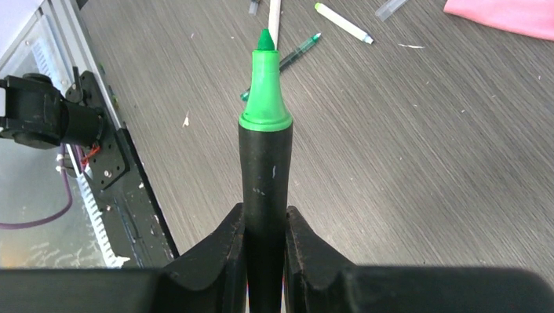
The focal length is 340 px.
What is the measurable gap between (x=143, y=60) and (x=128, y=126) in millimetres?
104

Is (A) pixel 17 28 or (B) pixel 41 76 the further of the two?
(A) pixel 17 28

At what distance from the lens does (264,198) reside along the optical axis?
10.4 cm

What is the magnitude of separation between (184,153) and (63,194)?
27.1 cm

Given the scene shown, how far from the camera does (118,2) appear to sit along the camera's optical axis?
55.7cm

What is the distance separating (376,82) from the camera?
0.360 meters

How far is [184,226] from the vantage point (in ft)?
1.486

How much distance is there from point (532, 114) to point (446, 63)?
3.37 inches

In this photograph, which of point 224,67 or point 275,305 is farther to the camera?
point 224,67

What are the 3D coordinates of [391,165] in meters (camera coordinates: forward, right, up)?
(0.345, 0.115, -0.009)

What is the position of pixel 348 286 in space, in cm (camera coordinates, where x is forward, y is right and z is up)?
(3.3, 0.7, -1.3)

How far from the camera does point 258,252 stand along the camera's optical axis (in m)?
0.113

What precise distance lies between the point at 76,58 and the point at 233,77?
335 millimetres

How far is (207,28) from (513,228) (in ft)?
1.380

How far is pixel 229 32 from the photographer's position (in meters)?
0.450

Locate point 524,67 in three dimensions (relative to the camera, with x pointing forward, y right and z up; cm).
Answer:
(30.3, 21.8, 7.8)

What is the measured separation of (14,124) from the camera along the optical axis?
0.405 metres

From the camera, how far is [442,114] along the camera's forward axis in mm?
329

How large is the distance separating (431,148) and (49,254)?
2.047ft

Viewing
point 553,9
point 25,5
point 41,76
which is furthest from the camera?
point 25,5

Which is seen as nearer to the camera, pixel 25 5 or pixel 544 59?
pixel 544 59

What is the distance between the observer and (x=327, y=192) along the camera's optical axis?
37.1 cm

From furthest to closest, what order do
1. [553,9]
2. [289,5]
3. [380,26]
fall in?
[289,5], [380,26], [553,9]
